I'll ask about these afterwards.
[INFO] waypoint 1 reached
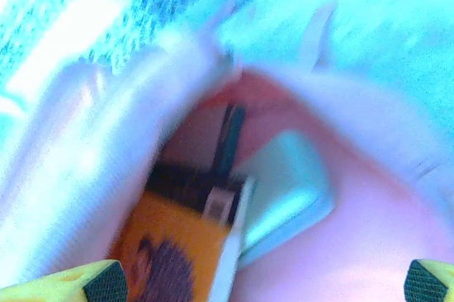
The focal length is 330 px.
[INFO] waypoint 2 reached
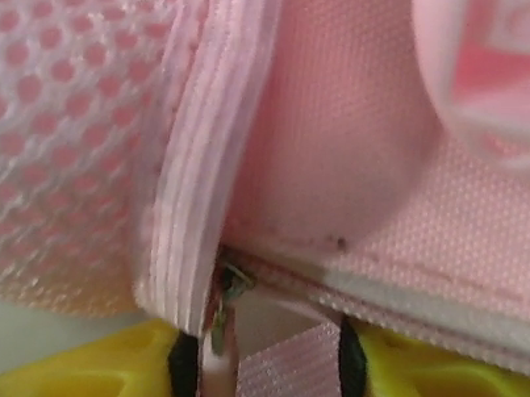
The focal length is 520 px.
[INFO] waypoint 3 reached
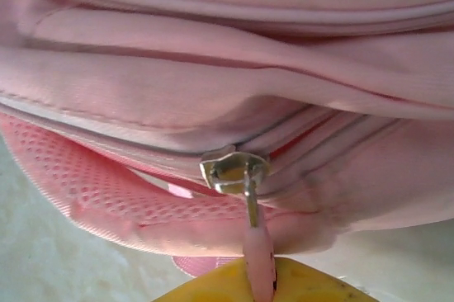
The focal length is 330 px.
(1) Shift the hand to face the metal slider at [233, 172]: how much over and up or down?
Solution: 1 cm left / 3 cm up
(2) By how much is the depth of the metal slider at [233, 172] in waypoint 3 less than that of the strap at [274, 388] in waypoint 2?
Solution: 4 cm
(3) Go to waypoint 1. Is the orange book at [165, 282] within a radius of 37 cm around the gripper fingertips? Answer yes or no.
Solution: yes
